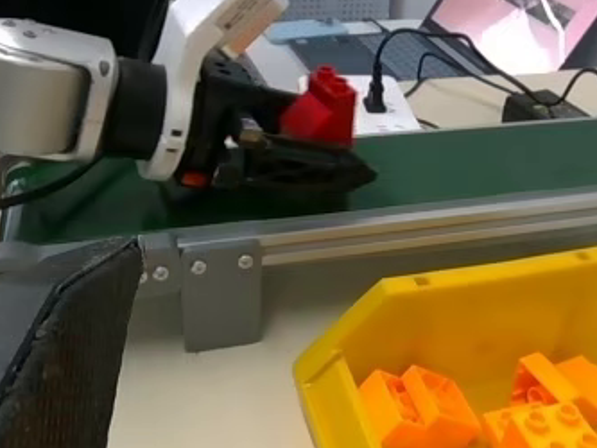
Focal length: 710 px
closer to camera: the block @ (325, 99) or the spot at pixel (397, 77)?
the block @ (325, 99)
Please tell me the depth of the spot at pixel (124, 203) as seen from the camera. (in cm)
36.6 cm
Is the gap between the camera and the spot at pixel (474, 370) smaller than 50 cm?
yes
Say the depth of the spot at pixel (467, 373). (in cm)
35.0 cm
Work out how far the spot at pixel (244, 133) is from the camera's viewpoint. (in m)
0.331 m
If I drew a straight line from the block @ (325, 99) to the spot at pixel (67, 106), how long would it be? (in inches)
5.0 in
